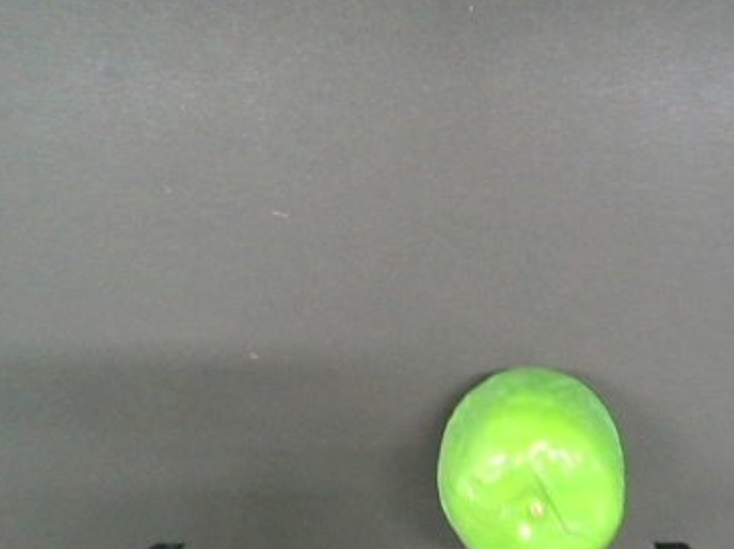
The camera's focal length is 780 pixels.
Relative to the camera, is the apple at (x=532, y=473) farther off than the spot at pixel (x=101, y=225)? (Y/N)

N

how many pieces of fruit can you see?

just one

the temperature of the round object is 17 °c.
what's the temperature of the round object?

the round object is at 17 °c.

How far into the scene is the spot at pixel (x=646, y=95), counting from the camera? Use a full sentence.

From the look of it, the spot at pixel (x=646, y=95) is 30.7 cm from the camera.

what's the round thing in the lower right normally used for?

it looks like a fruit, which is normally eaten, or shown off as decoration if it's a fake one.

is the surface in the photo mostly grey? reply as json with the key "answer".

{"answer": "yes"}

